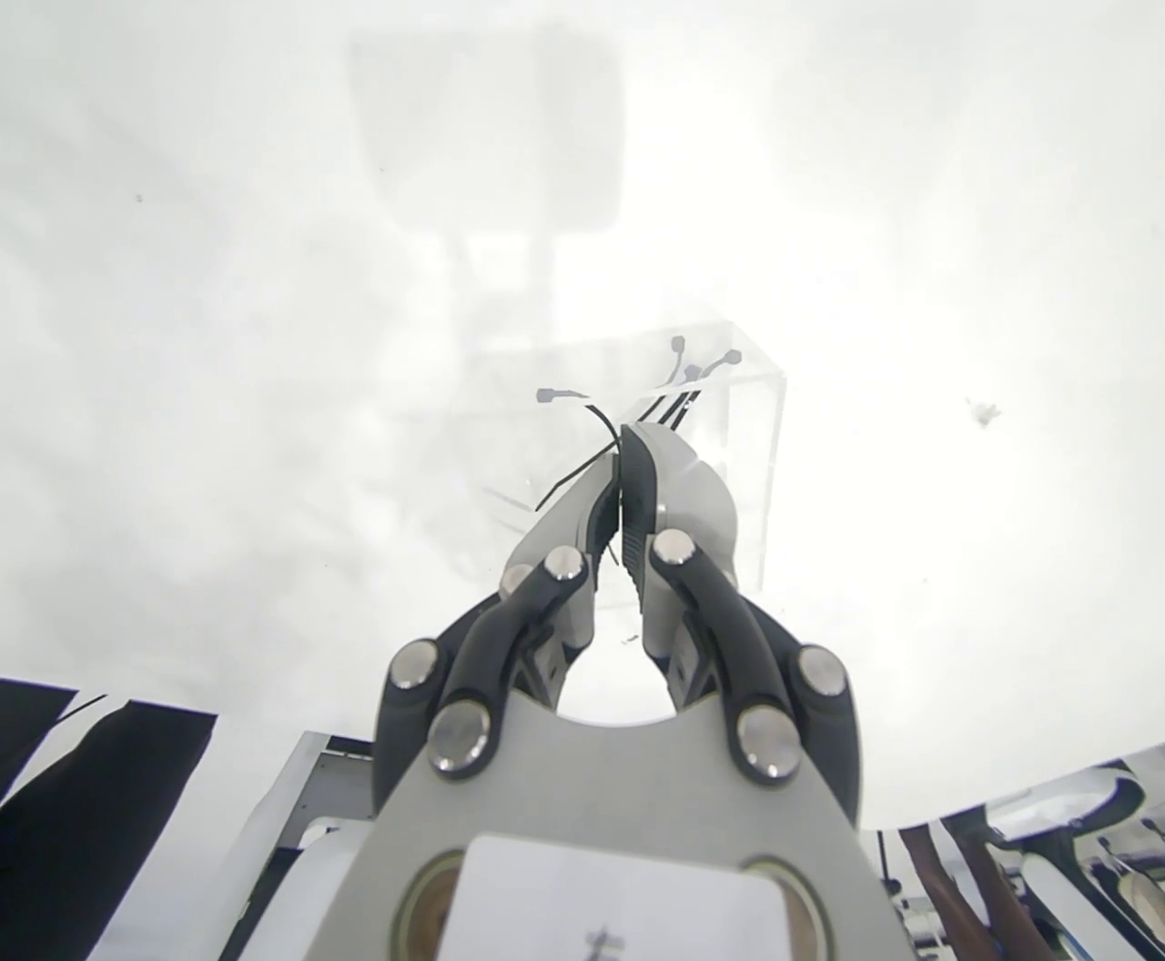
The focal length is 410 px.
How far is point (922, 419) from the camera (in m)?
0.164
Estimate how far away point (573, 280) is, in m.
0.129
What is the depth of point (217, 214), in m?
0.115
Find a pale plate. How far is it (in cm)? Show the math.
Position in the image: (602, 911)
Opposite edges: (453, 898), (785, 898)
Apparent size = 785 - 453 = 332 px
True size ≈ 3.5 cm
Depth = focal length · true size / apparent size = 410 · 3.5 / 332 = 4.3 cm
